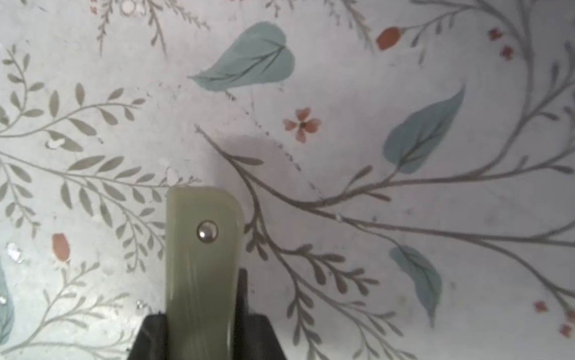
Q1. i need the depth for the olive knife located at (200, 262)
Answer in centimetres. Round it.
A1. Its depth is about 8 centimetres.

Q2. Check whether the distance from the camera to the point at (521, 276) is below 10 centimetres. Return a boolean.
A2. false

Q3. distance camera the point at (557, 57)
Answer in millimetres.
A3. About 129 millimetres from the camera.

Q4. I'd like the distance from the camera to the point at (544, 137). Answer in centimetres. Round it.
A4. The depth is 13 centimetres.

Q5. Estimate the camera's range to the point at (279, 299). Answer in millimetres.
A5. Roughly 124 millimetres.

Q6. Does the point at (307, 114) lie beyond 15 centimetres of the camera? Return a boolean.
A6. false

